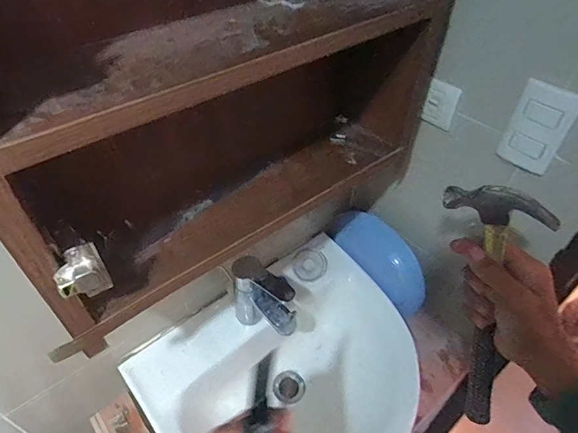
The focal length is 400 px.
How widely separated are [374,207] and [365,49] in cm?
32.2

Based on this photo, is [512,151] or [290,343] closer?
[512,151]

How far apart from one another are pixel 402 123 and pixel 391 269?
28.8 centimetres

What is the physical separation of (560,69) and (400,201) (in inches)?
12.39

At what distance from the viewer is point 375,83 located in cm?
60.2

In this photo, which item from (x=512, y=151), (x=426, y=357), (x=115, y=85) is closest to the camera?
(x=115, y=85)

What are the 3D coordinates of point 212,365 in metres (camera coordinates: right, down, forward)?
(-0.135, 0.262, 0.707)

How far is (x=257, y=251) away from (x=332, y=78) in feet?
1.257

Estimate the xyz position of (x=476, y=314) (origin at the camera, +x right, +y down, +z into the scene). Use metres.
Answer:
(0.205, 0.107, 0.443)

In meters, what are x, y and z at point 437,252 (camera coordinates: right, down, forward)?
(0.277, 0.067, 0.755)

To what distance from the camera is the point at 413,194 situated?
2.407 ft

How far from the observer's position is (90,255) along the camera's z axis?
1.115 ft

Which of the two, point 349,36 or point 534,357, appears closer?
point 534,357

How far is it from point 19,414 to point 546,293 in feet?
2.900

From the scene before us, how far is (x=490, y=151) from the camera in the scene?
587mm

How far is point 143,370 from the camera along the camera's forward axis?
671 mm

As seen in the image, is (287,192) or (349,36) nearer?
(349,36)

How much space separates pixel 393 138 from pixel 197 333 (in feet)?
1.580

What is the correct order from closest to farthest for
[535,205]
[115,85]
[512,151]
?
[115,85] → [535,205] → [512,151]

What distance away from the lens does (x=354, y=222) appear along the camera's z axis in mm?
823

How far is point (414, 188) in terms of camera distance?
728 millimetres

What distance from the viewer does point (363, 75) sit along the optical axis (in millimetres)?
605

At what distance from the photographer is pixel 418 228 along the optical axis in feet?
2.491
